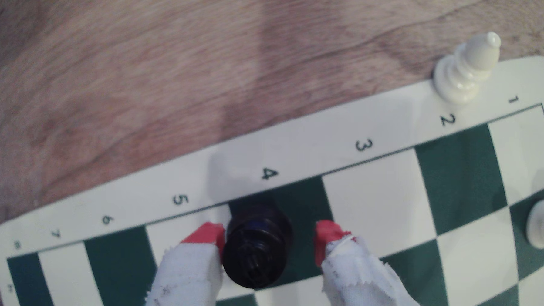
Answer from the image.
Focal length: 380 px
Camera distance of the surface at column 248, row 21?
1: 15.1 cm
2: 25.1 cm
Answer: 1
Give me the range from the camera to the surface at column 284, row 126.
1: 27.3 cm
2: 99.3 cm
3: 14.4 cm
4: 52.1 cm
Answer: 3
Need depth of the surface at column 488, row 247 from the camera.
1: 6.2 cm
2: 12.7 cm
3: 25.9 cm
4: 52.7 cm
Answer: 2
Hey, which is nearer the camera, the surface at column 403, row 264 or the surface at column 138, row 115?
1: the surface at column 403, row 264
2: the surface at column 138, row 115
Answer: 1
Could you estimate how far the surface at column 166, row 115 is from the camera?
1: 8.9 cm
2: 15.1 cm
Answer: 2
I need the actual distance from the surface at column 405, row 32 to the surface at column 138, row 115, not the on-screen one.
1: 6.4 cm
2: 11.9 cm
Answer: 2
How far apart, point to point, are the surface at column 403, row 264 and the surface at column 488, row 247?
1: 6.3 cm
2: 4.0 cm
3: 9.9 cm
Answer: 2
